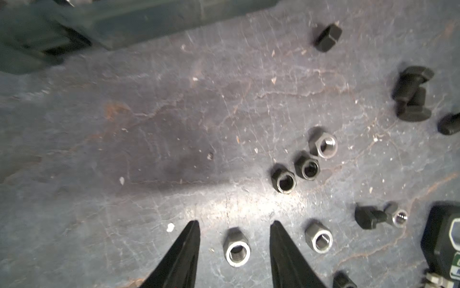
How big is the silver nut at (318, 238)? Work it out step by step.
Actual span ~ 2.5 cm
Edge pixels: (311, 248), (326, 228)
Apparent span = sqrt((326 - 311)**2 + (248 - 228)**2) = 25 px
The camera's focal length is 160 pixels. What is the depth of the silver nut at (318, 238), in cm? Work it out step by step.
Distance from the camera = focal length * actual span / apparent span = 160 * 2.5 / 25 = 16.0 cm
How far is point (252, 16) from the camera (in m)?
0.15
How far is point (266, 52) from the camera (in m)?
0.16
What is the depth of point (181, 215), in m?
0.15
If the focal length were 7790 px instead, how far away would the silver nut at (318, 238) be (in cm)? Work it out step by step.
Distance from the camera = focal length * actual span / apparent span = 7790 * 2.5 / 25 = 779.0 cm
